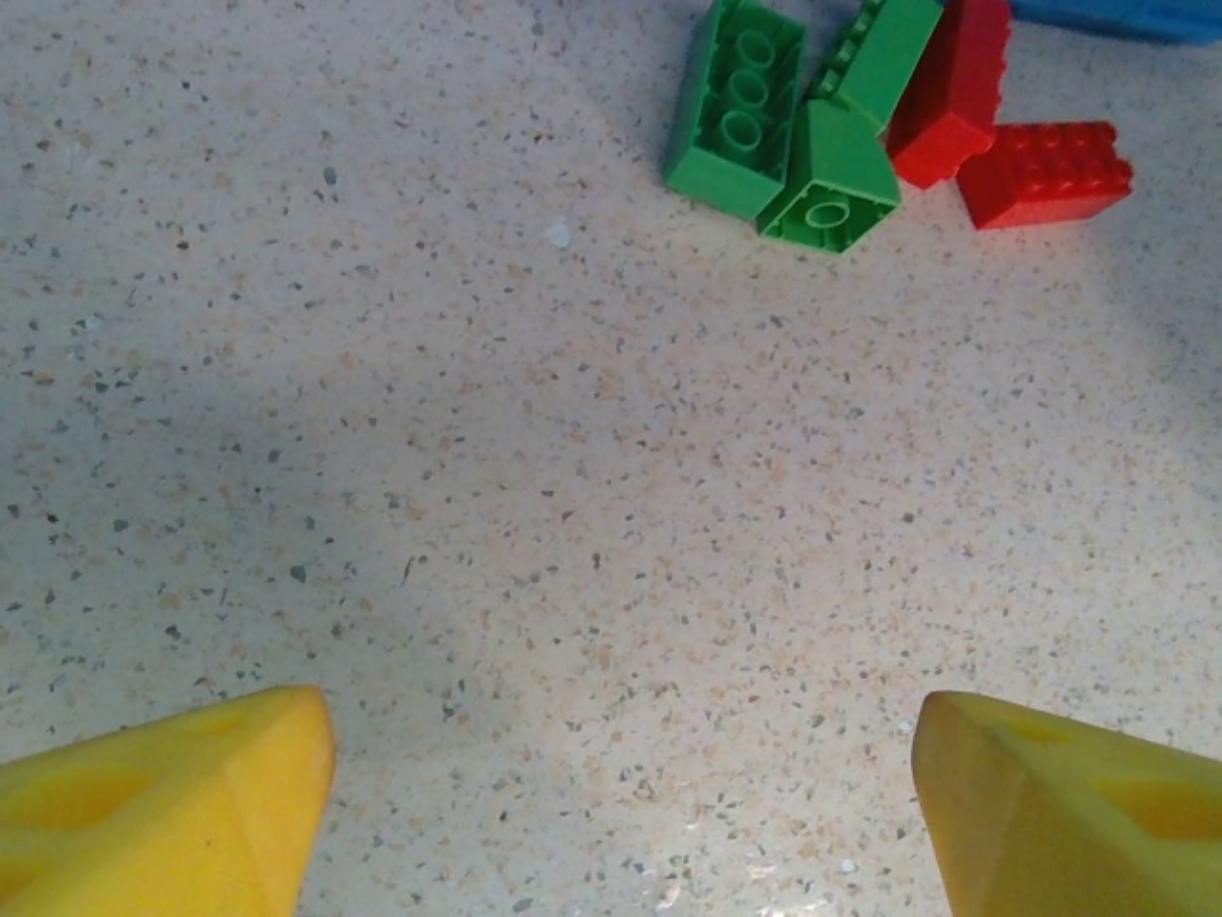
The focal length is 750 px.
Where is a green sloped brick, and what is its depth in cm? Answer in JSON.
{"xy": [863, 75], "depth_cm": 22.8}
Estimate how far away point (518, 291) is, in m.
0.208
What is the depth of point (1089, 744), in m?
0.074
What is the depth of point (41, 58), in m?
0.181
